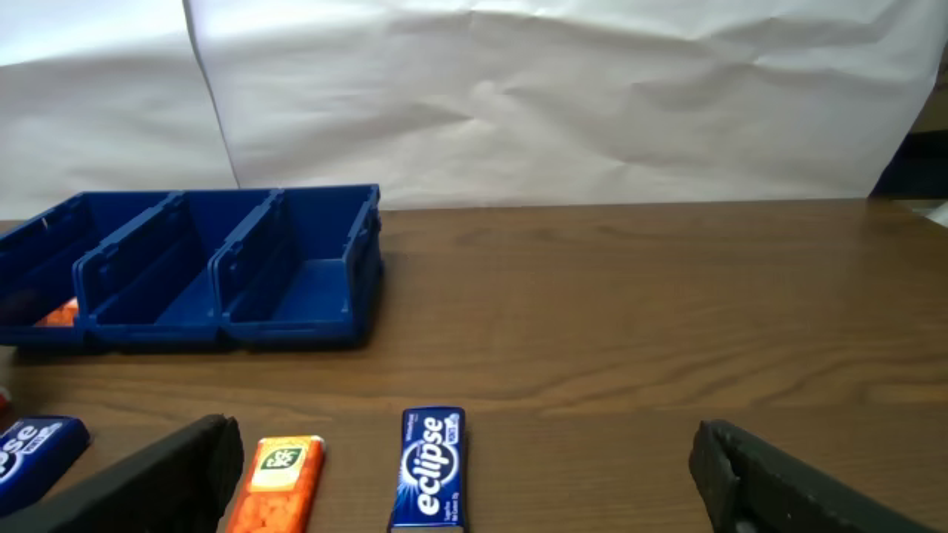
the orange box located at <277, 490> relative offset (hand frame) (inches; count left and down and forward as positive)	[4.2, 6.0, 3.8]
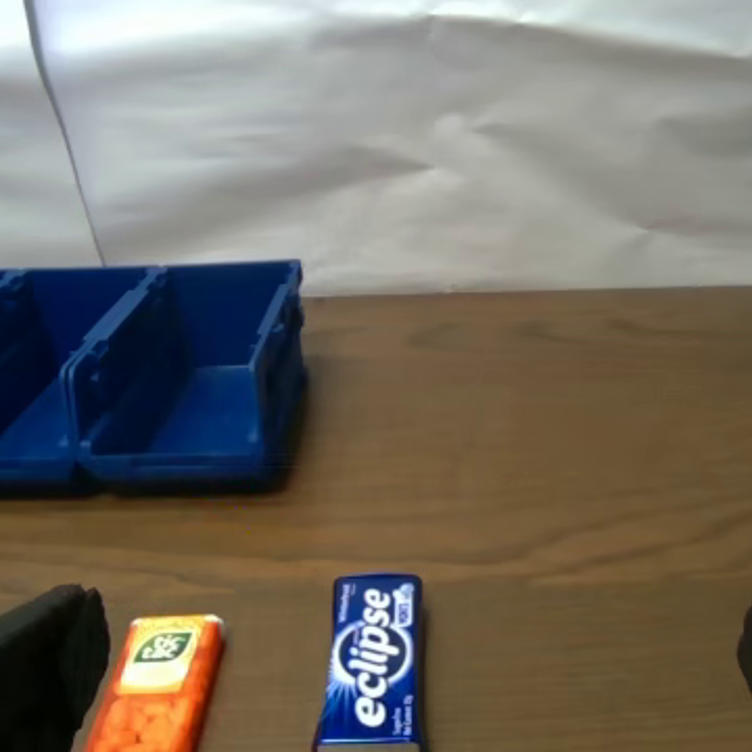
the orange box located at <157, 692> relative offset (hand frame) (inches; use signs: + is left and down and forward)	[4.2, 6.0, 3.8]
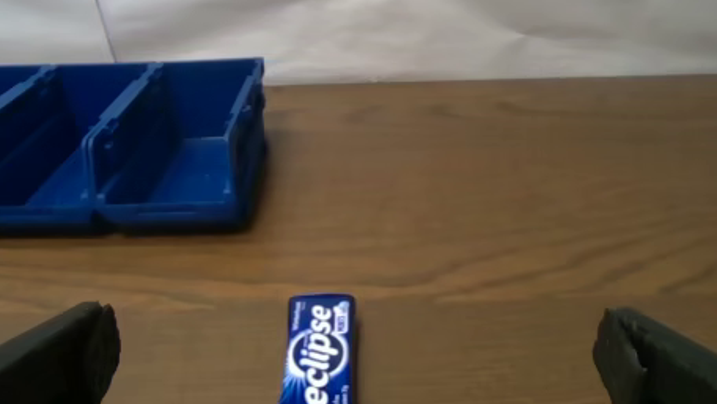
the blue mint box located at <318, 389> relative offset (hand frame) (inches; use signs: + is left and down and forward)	[0.9, 5.7, 3.5]
